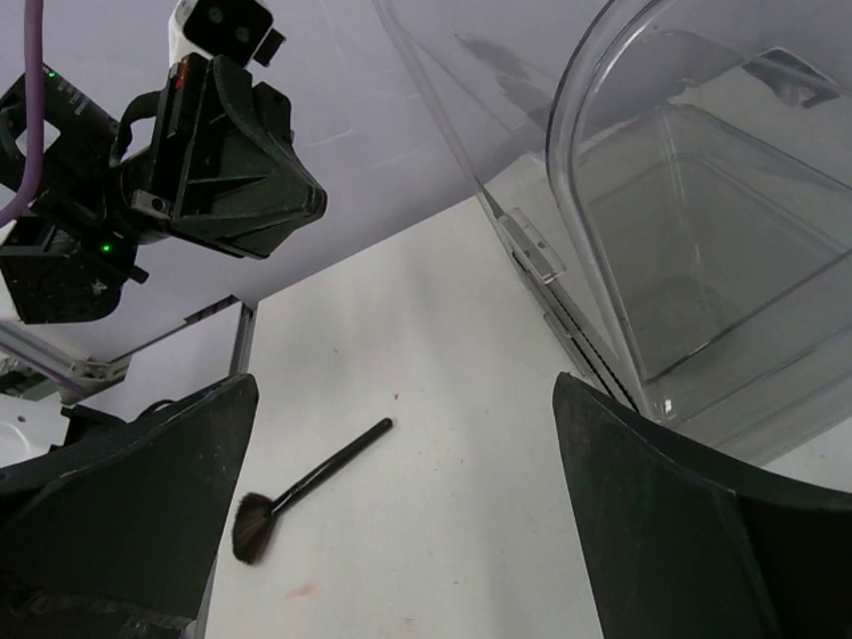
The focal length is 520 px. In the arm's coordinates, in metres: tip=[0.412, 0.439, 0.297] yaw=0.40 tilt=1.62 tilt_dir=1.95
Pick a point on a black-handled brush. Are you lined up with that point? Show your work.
Black-handled brush: at (302, 483)
Spot straight below the gripper: (598, 613)
Error right in the picture ≈ -0.248 m
Error up in the picture ≈ 0.134 m
Picture right, in the arm's axes = (cos(yaw), sin(yaw)) = (cos(0.40), sin(0.40)) = (0.921, 0.389)
Picture up, in the arm's axes = (-sin(yaw), cos(yaw)) = (-0.389, 0.921)
Move = error right × picture right + error up × picture up = -0.248 × (0.921, 0.389) + 0.134 × (-0.389, 0.921) = (-0.281, 0.027) m
New position = tip + move = (0.412, 0.439) + (-0.281, 0.027) = (0.131, 0.466) m
Length of the move = √((-0.281)² + 0.027²) = 0.282 m
Lined up (within 0.02 m)? 0.282 ≥ 0.02, so no
